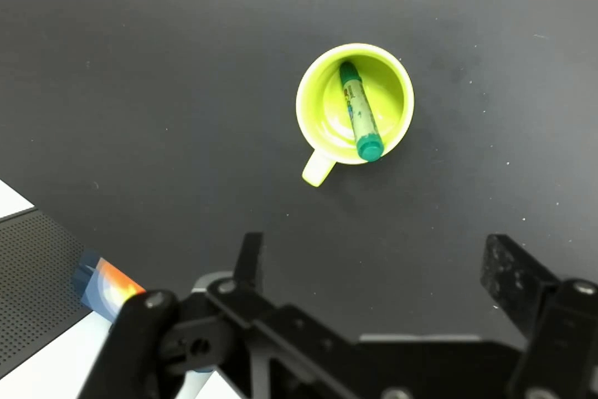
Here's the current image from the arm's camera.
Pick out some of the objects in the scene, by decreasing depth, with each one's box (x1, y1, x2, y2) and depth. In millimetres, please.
1. yellow-green mug: [296, 43, 414, 187], 376 mm
2. green marker: [339, 62, 384, 162], 287 mm

